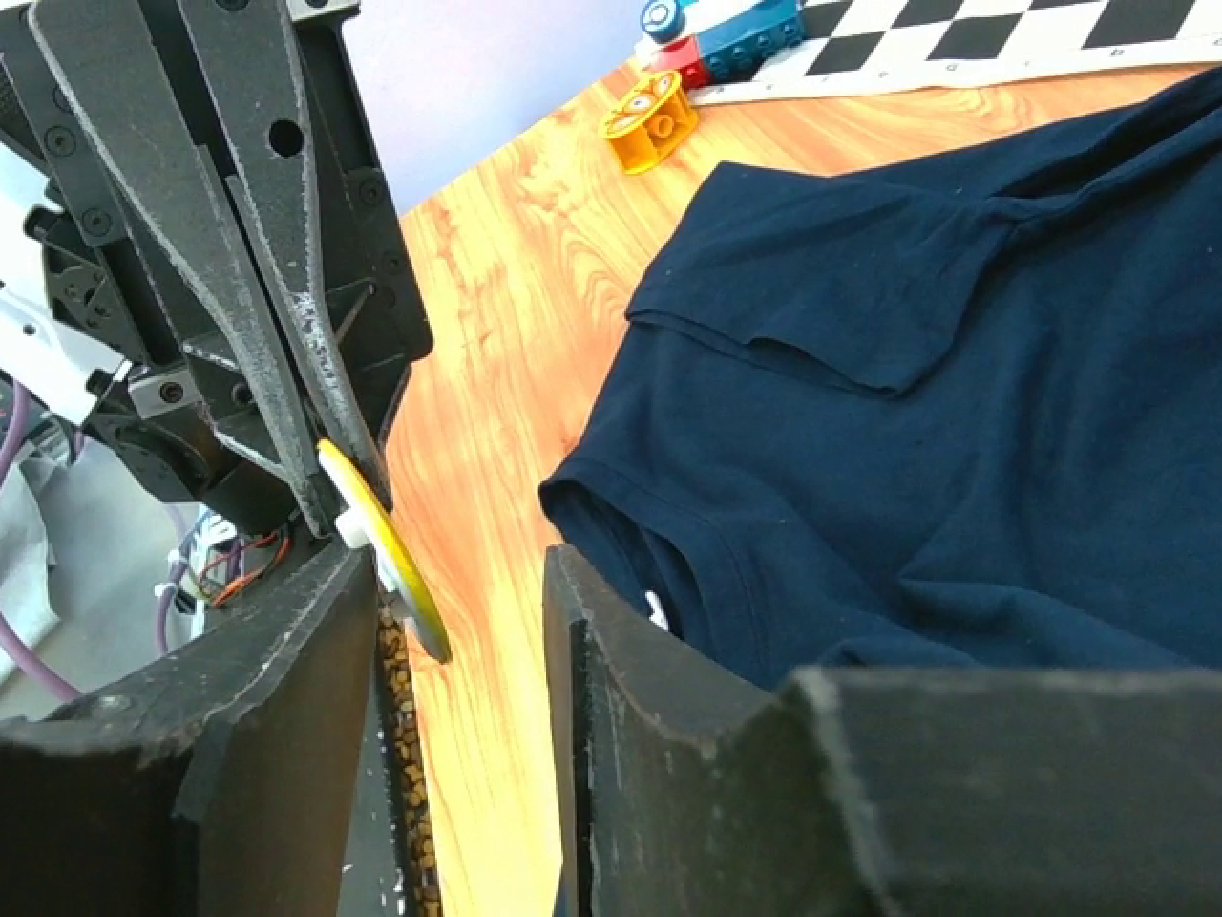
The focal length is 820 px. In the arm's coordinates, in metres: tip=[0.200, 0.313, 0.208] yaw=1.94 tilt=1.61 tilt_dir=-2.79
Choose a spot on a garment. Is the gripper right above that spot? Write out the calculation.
Garment: at (942, 449)
Spot straight below the gripper: (459, 552)
Error right in the picture ≈ 0.099 m
Error up in the picture ≈ 0.125 m
Picture right, in the arm's axes = (cos(yaw), sin(yaw)) = (cos(1.94), sin(1.94)) = (-0.361, 0.933)
Picture up, in the arm's axes = (-sin(yaw), cos(yaw)) = (-0.933, -0.361)
Move = error right × picture right + error up × picture up = 0.099 × (-0.361, 0.933) + 0.125 × (-0.933, -0.361) = (-0.152, 0.047) m
Goal = tip + move = (0.200, 0.313) + (-0.152, 0.047) = (0.048, 0.360) m
Distance to move = √((-0.152)² + 0.047²) = 0.159 m
Lined up (within 0.02 m)? 0.159 ≥ 0.02, so no
